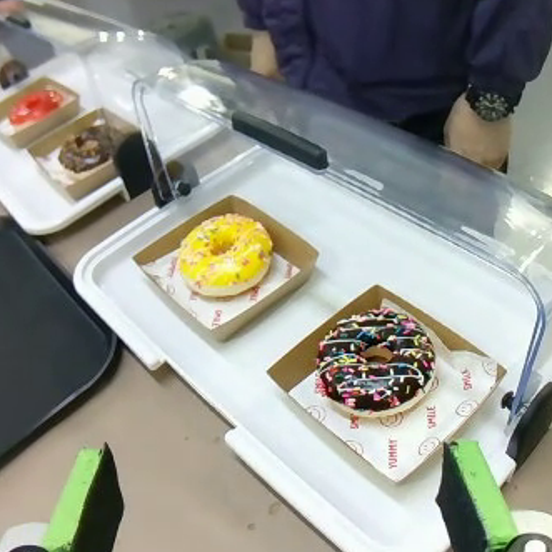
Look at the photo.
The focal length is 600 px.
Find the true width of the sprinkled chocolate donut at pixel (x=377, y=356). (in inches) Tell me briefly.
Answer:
4 inches or so.
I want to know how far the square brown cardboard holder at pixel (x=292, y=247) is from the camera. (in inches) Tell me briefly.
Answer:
23 inches from the camera.
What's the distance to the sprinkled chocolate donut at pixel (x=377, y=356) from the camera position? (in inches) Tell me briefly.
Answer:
18 inches, roughly.
